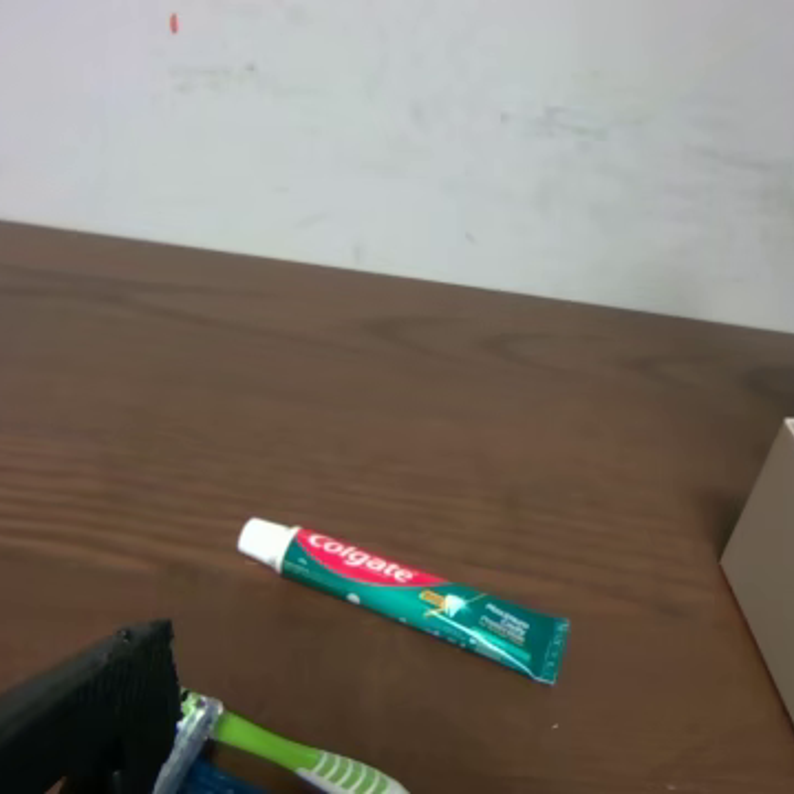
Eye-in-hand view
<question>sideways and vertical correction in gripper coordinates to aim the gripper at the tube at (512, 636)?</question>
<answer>0.003 m to the right, then 0.147 m down</answer>
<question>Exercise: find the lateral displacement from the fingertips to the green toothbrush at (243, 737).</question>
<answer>0.089 m to the left</answer>
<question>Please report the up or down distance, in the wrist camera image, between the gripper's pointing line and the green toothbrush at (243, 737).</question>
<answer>0.138 m down</answer>
